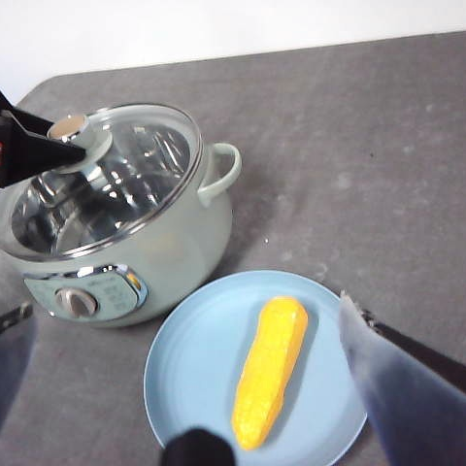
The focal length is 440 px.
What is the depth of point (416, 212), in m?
0.46
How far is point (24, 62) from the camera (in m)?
1.06
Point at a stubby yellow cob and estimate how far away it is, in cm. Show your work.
Position in the image: (283, 319)
Endpoints: (244, 366), (287, 379)
Size in the image = sqrt((287 - 244)^2 + (379 - 366)^2) = 45 px
Actual size ≈ 3.6 cm
Depth = focal length * actual size / size in the image = 440 * 3.6 / 45 = 35.2 cm
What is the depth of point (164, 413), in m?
0.39
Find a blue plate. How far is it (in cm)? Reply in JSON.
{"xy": [199, 349], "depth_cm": 42.7}
